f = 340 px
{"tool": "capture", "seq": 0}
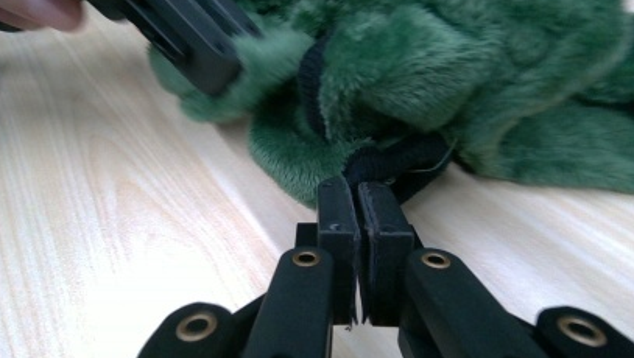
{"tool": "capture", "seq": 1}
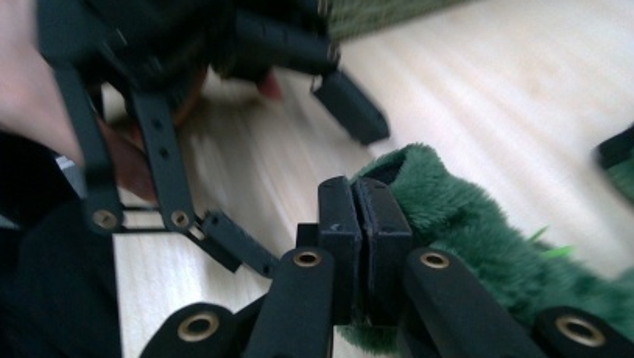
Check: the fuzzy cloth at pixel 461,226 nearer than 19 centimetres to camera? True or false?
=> True.
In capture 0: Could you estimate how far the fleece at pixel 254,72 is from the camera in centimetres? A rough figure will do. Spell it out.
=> Thirteen centimetres.
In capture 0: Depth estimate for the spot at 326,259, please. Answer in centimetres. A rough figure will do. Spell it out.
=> Seven centimetres.
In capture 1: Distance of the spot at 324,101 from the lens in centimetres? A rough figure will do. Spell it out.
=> Seventeen centimetres.
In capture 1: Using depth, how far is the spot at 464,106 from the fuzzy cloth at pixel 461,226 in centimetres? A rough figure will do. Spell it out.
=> Eleven centimetres.
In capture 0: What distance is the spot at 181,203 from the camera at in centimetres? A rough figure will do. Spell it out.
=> Sixteen centimetres.
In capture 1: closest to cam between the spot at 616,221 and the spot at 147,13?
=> The spot at 147,13.
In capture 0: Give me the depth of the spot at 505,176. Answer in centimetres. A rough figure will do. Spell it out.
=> Fourteen centimetres.
